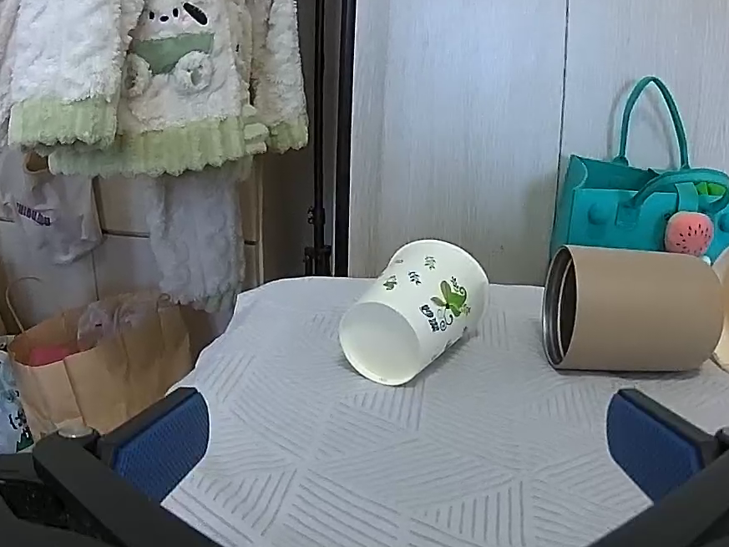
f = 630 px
[request] If the image were mistakenly rotated 180 degrees, which side of centre would the tan cup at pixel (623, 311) land on, left or right?
[reply] Left
[request] A puck slides from the tan cup horizontally toward the right border of the image. Will it go over the image's central vertical line?
[reply] No
